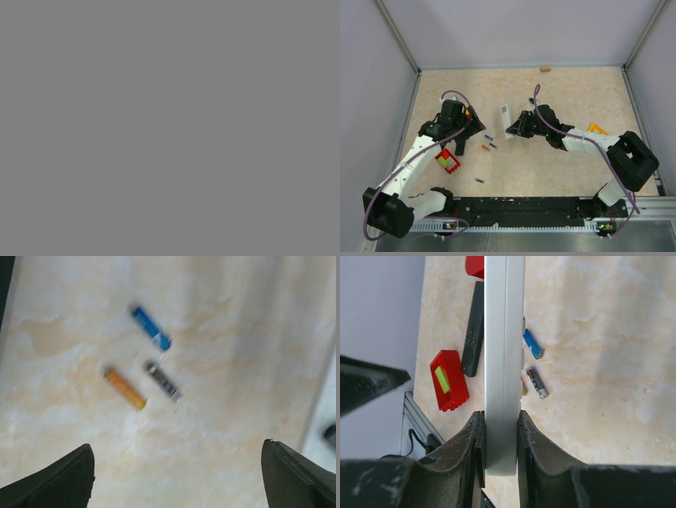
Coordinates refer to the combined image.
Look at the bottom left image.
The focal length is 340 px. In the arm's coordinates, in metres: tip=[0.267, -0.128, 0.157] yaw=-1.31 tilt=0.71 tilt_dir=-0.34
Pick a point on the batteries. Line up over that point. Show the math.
Batteries: at (163, 380)
Going straight down, the gripper lands at: (104, 382)
Gap right in the picture ≈ 0.049 m
Gap up in the picture ≈ -0.002 m
Picture right, in the arm's axes = (cos(yaw), sin(yaw)) = (cos(-1.31), sin(-1.31)) = (0.258, -0.966)
Picture up, in the arm's axes = (-sin(yaw), cos(yaw)) = (0.966, 0.258)
Move = gap right · picture right + gap up · picture up = 0.049 · (0.258, -0.966) + (-0.002) · (0.966, 0.258) = (0.011, -0.048) m
Target = tip + move = (0.267, -0.128) + (0.011, -0.048) = (0.278, -0.176) m
Distance to move = √(0.011² + (-0.048)²) = 0.049 m
Lined up already (within 0.02 m)? 0.049 ≥ 0.02, so no
